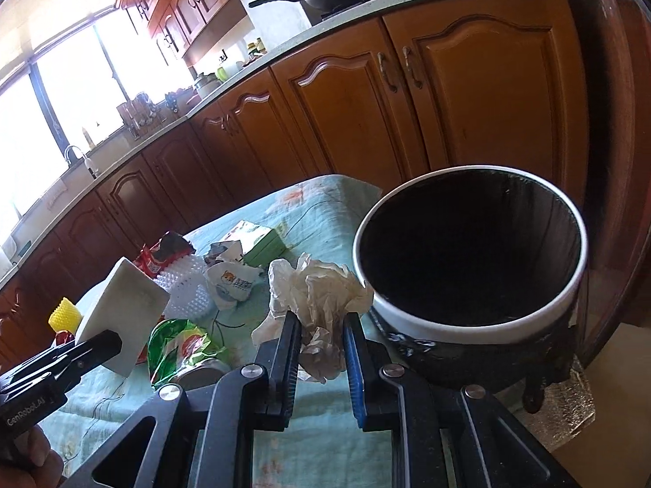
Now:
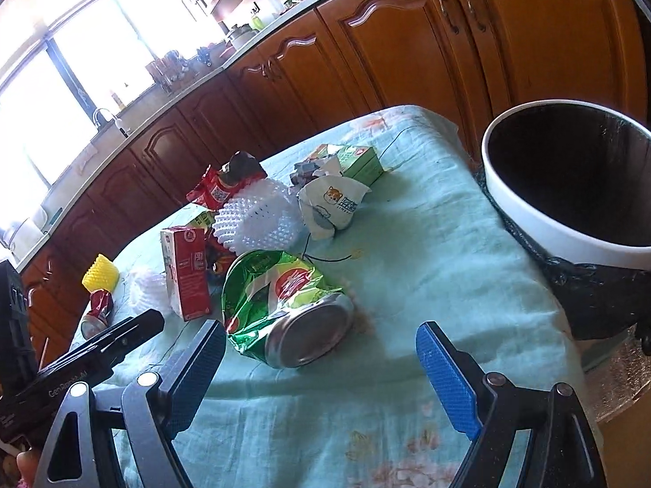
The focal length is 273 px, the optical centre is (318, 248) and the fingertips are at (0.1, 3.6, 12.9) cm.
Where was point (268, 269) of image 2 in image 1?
[177, 335]
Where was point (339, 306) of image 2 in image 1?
[214, 368]
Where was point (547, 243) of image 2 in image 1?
[390, 323]
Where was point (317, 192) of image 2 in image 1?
[216, 275]
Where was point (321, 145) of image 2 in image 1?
[241, 221]
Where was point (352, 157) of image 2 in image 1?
[256, 239]
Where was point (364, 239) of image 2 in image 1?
[258, 310]
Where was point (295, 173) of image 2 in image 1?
[208, 254]
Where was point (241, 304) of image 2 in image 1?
[159, 362]
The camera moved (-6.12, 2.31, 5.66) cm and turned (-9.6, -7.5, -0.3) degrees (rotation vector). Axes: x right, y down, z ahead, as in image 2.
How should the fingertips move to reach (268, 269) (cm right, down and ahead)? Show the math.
In image 1: (177, 335)
Lens distortion: too large to triangulate
Depth: about 18.4 cm
Right of the camera = (x - centre x) * depth / focal length = (268 - 318) * 18.4 / 273 = -3.4 cm
Down from the camera = (y - centre y) * depth / focal length = (269 - 248) * 18.4 / 273 = 1.4 cm
From the fingertips = (right, down, depth) - fingertips = (-3.4, 1.4, 18.4) - (0.1, 3.6, 12.9) = (-3.5, -2.2, 5.5) cm
Between the fingers? no
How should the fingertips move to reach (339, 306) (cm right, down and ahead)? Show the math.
In image 1: (214, 368)
Lens distortion: too large to triangulate
Depth: about 14.2 cm
Right of the camera = (x - centre x) * depth / focal length = (339 - 318) * 14.2 / 273 = 1.1 cm
Down from the camera = (y - centre y) * depth / focal length = (306 - 248) * 14.2 / 273 = 3.0 cm
From the fingertips = (right, down, depth) - fingertips = (1.1, 3.0, 14.2) - (0.1, 3.6, 12.9) = (1.0, -0.6, 1.3) cm
Between the fingers? maybe
